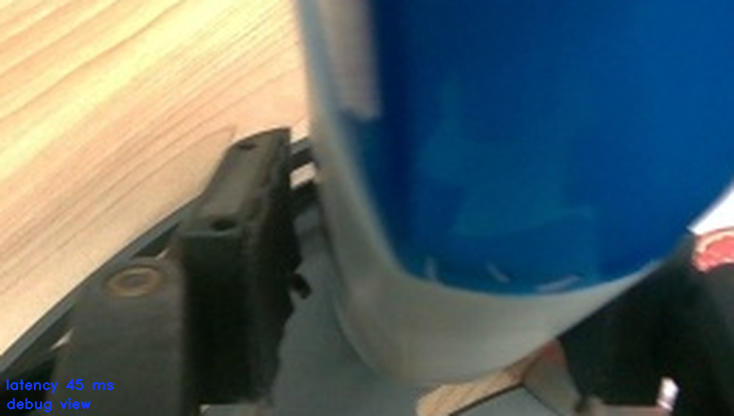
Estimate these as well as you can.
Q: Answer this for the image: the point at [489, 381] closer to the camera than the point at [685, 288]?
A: no
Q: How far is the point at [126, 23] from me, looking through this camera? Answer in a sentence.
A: Its depth is about 20.0 centimeters.
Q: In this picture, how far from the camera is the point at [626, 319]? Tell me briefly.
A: Estimated at 8.1 centimeters.
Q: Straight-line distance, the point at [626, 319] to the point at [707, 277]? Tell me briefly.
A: Best guess: 1.2 centimeters.
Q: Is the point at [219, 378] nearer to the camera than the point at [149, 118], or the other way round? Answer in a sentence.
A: It's the point at [219, 378].
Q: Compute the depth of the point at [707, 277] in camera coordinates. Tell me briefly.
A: Estimated at 7.5 centimeters.
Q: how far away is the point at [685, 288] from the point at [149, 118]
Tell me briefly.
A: Close to 16.2 centimeters.
